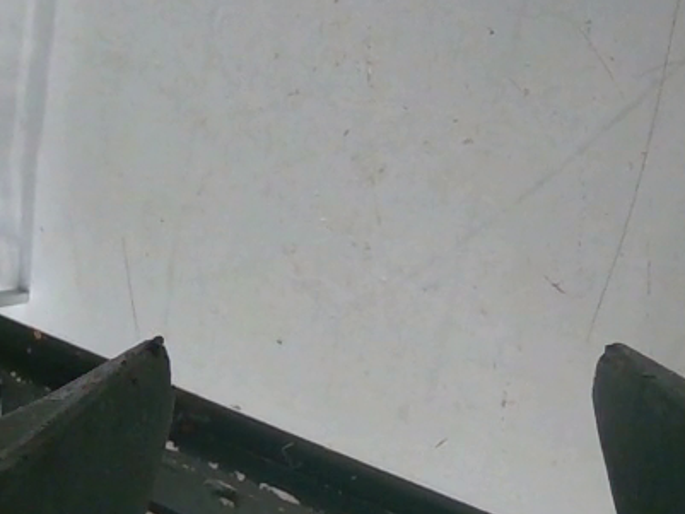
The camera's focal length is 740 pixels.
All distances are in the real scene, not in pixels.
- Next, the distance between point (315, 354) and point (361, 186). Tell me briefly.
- It's about 8.9 centimeters.
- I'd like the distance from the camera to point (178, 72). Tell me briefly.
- It's about 39.5 centimeters away.
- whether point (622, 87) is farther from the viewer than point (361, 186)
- nope
